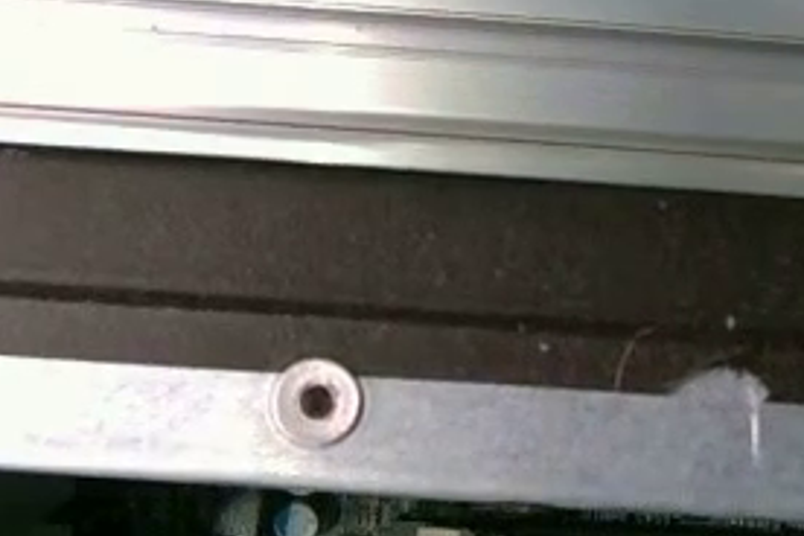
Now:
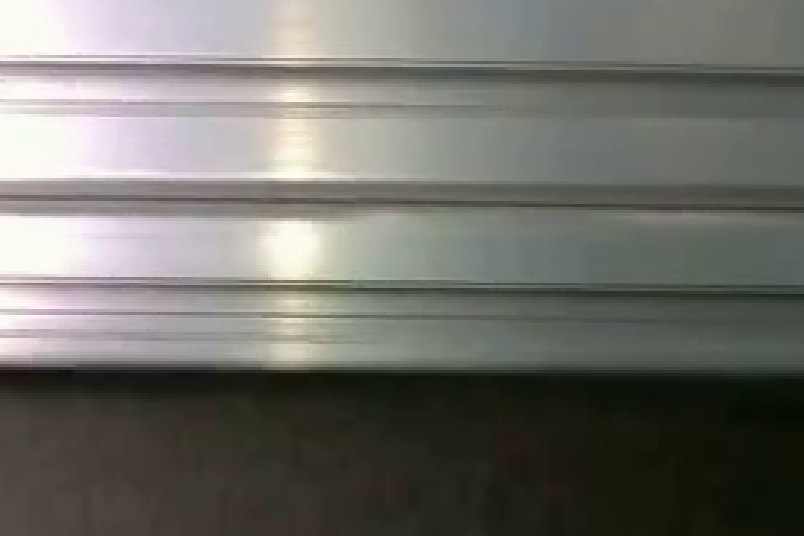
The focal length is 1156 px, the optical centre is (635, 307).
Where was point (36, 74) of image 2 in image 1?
[371, 16]
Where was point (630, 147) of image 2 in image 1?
out of view
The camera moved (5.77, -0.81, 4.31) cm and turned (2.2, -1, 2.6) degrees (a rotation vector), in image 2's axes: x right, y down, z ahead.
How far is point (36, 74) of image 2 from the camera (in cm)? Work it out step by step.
In image 1: (371, 16)
Lens distortion: small
With the camera's turn undone = (371, 16) rotated by (-2.2, 1, -2.6) degrees = (383, 75)
Shift in x = 383 − 36 = 347 px
Pixels from centre = 383 − 635 = -252 px
Depth = (focal length × move right − pixels from centre × move ahead) ÷ shift = (1156 × 5.77 − (-252) × 4.31) ÷ 347 = (6670.12 − (-1086.12)) ÷ 347 = 7756.24 ÷ 347 = 22.4 cm
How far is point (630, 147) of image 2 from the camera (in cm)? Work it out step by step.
In image 1: out of view, so can't triangulate
Depth ≈ 22.5 cm
